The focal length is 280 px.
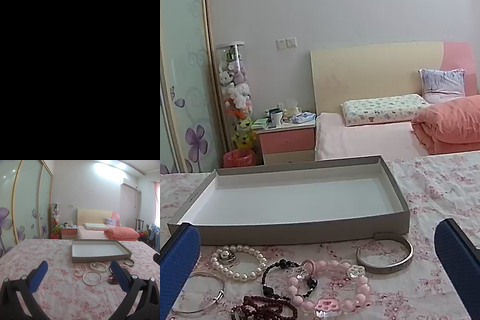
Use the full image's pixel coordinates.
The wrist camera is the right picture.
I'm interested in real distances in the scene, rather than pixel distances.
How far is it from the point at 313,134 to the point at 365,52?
2.741ft

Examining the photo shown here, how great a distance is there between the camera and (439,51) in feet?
7.27

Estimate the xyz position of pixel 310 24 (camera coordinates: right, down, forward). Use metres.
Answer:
(-0.086, -1.165, 2.240)

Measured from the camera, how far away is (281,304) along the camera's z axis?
0.26 m

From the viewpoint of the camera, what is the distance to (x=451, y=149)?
4.139ft

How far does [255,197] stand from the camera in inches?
19.08

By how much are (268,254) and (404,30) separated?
241.4cm

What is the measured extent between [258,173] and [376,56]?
2.03 meters

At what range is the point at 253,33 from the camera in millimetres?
2264

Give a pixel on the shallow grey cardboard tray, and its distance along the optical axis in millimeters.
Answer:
(300, 232), 341 millimeters

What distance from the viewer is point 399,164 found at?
0.56m

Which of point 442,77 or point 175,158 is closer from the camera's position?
point 175,158

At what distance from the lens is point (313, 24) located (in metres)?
2.24

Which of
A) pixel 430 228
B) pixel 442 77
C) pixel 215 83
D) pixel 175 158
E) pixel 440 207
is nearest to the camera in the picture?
pixel 430 228

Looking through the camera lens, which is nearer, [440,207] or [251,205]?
[440,207]

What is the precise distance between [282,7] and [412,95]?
135.9 centimetres

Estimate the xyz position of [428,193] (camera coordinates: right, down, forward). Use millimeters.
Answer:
(176, 56, 434)

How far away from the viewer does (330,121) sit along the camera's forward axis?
215.1 centimetres
